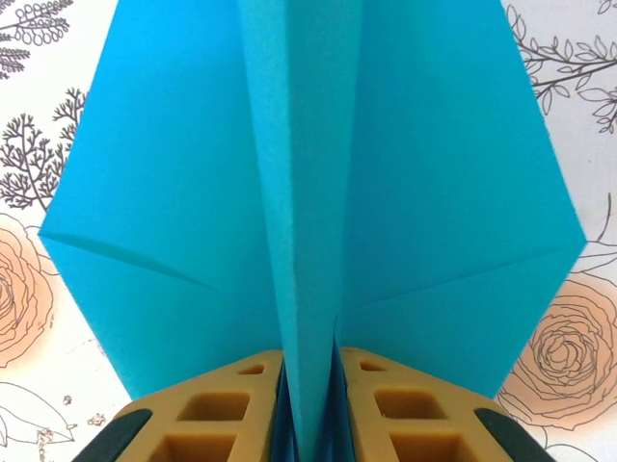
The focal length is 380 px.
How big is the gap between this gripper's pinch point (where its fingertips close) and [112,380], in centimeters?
5.1

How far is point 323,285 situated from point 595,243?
0.069 meters

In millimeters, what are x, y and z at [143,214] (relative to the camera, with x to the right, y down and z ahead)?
(-39, -4, 88)

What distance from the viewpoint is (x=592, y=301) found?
0.093m

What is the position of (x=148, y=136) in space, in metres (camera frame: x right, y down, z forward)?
(-0.037, -0.022, 0.087)

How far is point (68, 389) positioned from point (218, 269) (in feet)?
0.171

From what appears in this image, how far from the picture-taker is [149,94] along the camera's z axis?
0.283 feet

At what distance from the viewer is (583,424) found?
0.312 feet

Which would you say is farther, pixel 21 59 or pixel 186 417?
pixel 21 59

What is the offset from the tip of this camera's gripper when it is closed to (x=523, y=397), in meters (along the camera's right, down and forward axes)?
(0.054, 0.008, 0.001)

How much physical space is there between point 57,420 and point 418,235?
0.338ft

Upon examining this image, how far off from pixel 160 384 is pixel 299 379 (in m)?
0.042

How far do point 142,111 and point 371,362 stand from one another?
7.7cm

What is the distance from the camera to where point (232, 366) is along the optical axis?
82mm

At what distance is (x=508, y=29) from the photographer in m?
0.088

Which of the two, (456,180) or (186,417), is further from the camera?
(456,180)

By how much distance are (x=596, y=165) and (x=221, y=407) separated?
0.334 ft

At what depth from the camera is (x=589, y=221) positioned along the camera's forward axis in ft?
0.302

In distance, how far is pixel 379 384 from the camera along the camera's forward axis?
7.3cm

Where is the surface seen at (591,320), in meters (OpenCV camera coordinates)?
(0.070, 0.022, 0.094)

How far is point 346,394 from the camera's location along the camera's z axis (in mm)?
71

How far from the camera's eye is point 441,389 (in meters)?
0.071

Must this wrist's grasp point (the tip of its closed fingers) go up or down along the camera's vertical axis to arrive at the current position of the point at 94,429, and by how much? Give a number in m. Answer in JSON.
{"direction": "down", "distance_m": 0.017}

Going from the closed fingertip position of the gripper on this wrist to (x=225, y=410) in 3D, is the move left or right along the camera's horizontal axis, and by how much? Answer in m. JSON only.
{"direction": "left", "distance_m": 0.017}

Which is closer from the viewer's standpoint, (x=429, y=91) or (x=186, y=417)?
(x=186, y=417)
